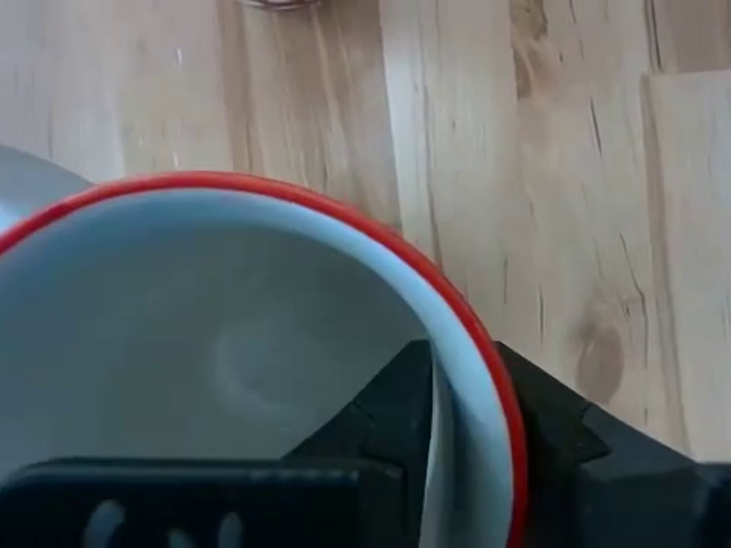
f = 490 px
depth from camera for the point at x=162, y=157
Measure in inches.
The point at x=162, y=157 sits about 6.7 in away.

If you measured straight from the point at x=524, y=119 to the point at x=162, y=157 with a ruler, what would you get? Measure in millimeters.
That's roughly 122 mm.

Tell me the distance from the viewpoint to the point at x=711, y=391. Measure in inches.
About 6.6 in.

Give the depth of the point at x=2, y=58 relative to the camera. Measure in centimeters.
16.9 cm or so.

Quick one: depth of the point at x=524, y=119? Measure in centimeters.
Maybe 16.5 cm.

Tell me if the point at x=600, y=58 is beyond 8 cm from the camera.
Yep.

